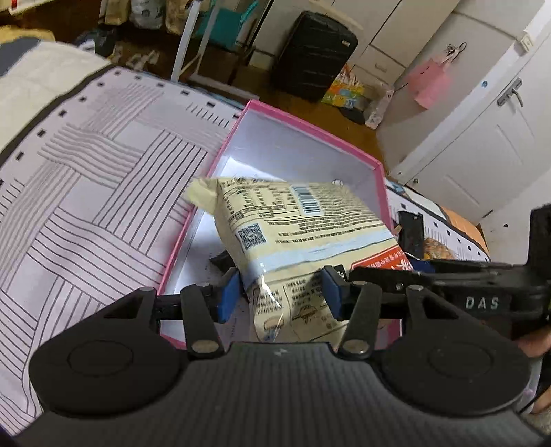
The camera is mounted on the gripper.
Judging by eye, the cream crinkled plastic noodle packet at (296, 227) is 6.7 in from the camera.
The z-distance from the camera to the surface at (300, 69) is 52.2 in.
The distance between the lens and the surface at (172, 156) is 12.8 in.
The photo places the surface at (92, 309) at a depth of 7.3 in.
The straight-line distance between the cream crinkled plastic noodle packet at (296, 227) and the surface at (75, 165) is 11.7 in.
